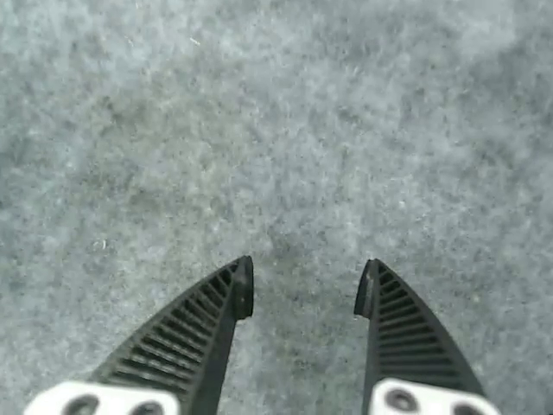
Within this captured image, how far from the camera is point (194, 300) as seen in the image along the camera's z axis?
10.3 centimetres

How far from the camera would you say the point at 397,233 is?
13.7 cm

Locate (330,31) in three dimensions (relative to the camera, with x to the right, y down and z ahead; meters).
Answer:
(0.017, -0.065, 0.145)

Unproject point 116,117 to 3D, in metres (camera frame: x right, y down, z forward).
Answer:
(-0.061, -0.033, 0.141)

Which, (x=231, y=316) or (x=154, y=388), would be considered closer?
(x=154, y=388)

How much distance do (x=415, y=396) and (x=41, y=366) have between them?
0.12 metres

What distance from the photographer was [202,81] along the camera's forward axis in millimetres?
143

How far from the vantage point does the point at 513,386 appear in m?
0.13

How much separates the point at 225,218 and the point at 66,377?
0.08 m

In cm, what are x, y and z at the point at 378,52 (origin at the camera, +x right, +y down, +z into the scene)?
(3.4, -5.7, 14.3)

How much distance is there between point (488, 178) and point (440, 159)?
0.02m

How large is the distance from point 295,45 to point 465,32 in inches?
2.47

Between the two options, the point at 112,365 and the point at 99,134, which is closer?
the point at 112,365

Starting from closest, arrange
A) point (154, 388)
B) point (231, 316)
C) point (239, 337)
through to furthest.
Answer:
point (154, 388) < point (231, 316) < point (239, 337)

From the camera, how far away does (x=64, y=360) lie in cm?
13.4

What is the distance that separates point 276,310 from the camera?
13.5cm

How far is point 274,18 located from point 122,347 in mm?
121

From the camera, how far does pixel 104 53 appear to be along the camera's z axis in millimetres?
144

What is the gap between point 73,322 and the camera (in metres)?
0.14

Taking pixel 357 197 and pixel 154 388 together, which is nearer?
pixel 154 388

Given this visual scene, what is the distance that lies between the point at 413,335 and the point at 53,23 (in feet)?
0.53

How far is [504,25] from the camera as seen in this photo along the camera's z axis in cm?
14.4

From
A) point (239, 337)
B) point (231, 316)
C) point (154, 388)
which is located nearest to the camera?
point (154, 388)
